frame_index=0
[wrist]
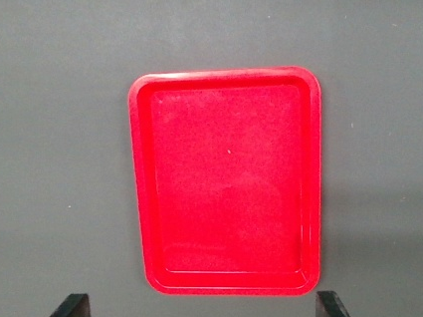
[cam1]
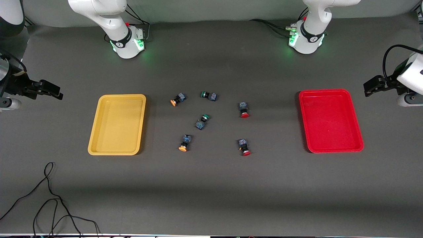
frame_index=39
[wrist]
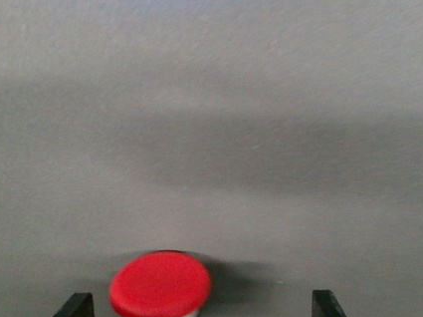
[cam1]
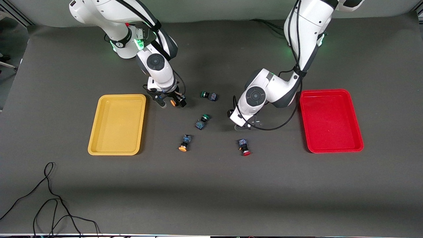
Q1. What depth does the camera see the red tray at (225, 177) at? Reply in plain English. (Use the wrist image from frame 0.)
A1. The depth of the red tray at (225, 177) is 58cm.

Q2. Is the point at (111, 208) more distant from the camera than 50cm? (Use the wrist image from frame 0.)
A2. Yes.

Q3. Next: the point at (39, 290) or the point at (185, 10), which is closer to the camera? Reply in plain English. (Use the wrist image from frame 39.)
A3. Of the point at (39, 290) and the point at (185, 10), the lower depth value goes to the point at (185, 10).

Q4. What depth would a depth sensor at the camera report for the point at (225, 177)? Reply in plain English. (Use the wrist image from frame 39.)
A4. Measured from the camera, the point at (225, 177) is 16cm away.

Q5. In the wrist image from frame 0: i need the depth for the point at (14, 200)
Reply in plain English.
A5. From the lens, the point at (14, 200) is about 63cm away.

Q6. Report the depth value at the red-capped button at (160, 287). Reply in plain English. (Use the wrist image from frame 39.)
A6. From the lens, the red-capped button at (160, 287) is about 15cm away.

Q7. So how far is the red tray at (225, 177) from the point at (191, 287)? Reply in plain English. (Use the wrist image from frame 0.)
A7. The distance of the red tray at (225, 177) from the point at (191, 287) is about 18cm.

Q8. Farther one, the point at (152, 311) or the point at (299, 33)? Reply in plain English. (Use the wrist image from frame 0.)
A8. Between the point at (152, 311) and the point at (299, 33), the object deeper in the scene is the point at (152, 311).

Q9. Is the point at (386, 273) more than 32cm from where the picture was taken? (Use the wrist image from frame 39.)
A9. No.

